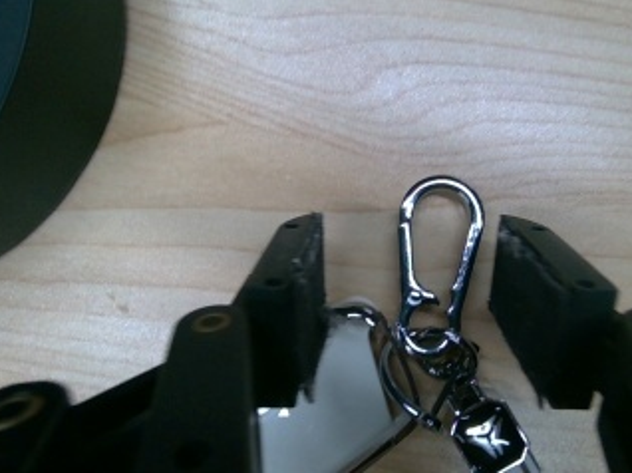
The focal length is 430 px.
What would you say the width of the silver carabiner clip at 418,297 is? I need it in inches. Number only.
0.7
